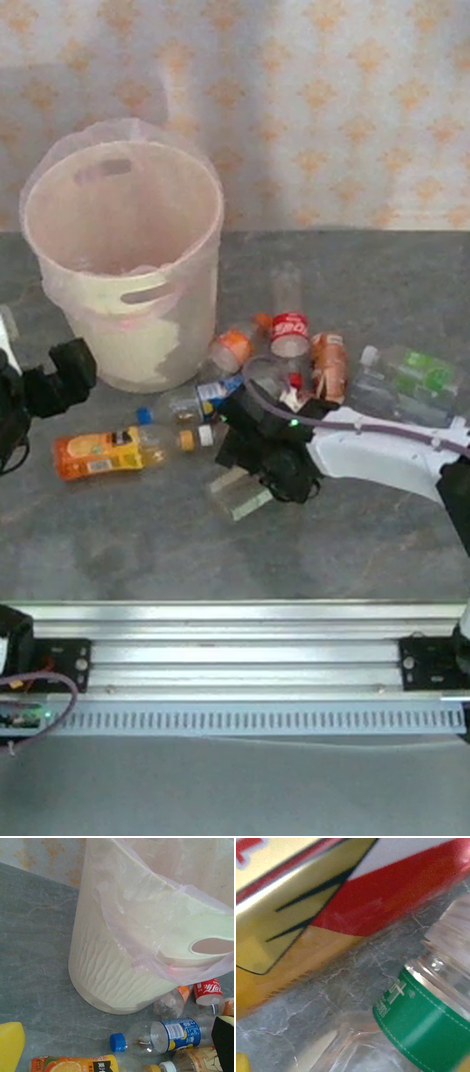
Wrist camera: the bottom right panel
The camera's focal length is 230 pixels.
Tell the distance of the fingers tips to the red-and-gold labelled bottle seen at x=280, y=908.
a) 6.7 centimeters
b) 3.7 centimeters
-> a
